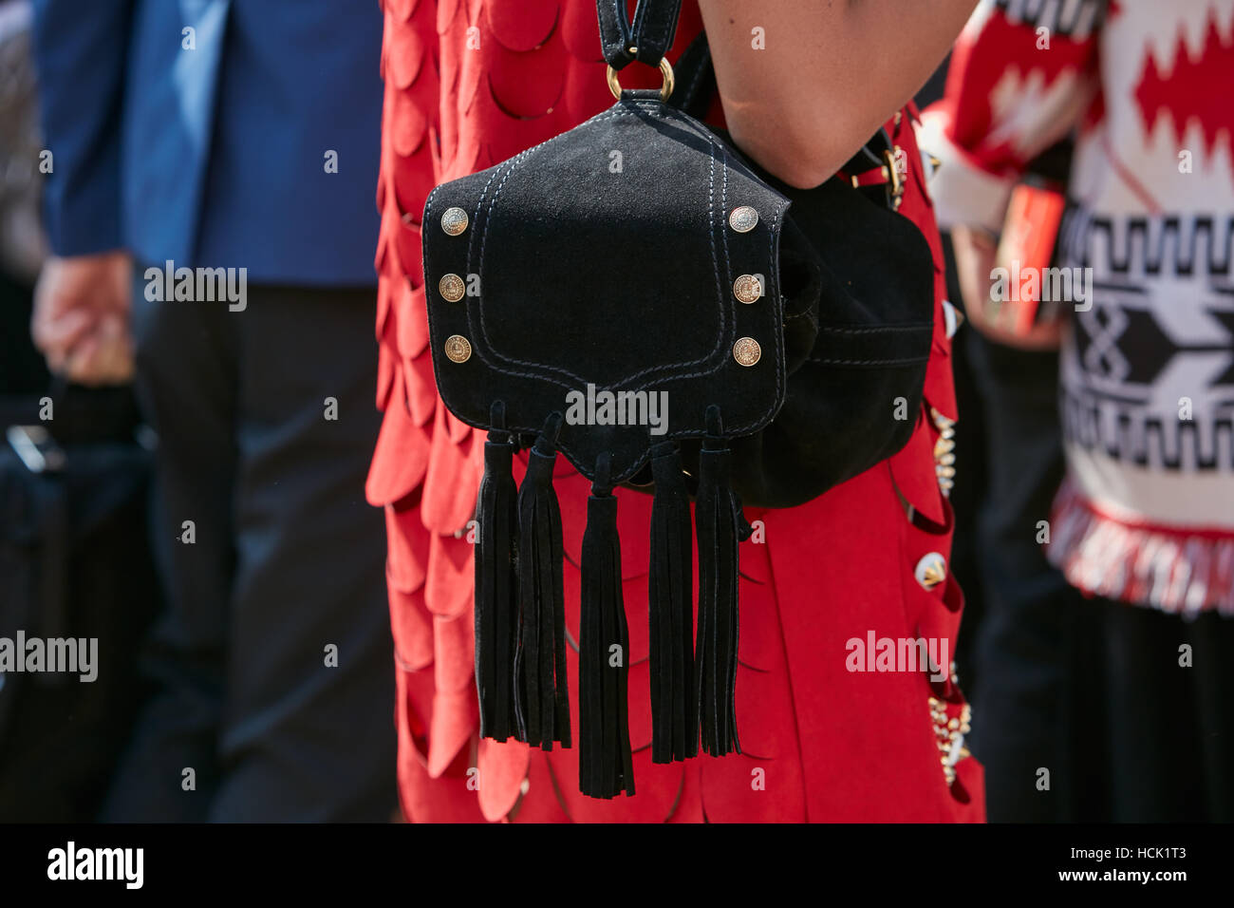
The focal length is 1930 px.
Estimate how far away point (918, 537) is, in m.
1.019
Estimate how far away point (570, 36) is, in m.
0.969
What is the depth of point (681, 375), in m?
0.914
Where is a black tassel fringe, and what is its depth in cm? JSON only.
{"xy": [717, 591], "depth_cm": 92.2}
